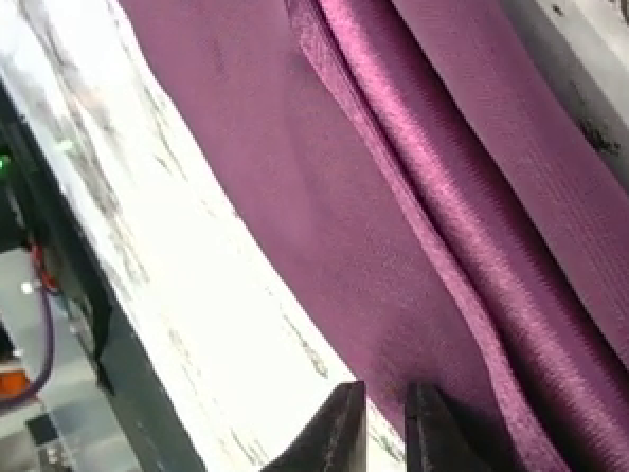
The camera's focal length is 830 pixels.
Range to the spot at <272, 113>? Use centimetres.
16.0
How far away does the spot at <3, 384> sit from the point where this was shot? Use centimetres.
229.6
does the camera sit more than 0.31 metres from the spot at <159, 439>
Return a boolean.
true
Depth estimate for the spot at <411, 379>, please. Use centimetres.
14.5
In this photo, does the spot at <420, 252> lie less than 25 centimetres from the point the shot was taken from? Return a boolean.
true
